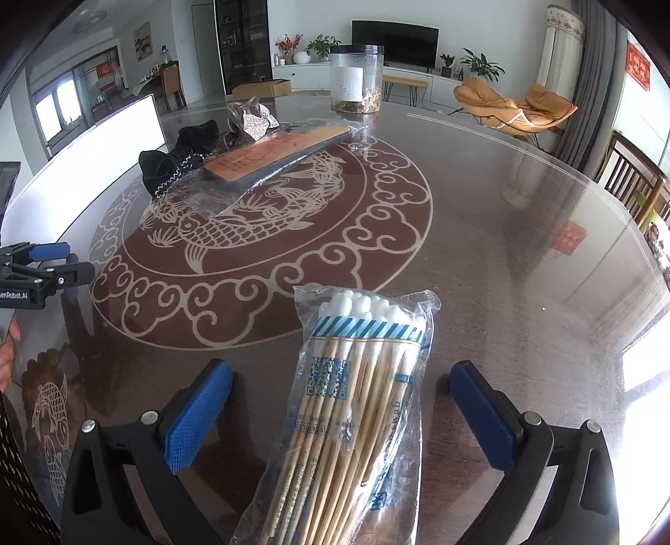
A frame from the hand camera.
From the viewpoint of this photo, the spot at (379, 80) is 31.4 centimetres away.
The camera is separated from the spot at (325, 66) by 197.9 centimetres.
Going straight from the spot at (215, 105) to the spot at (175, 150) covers 42.7 centimetres.
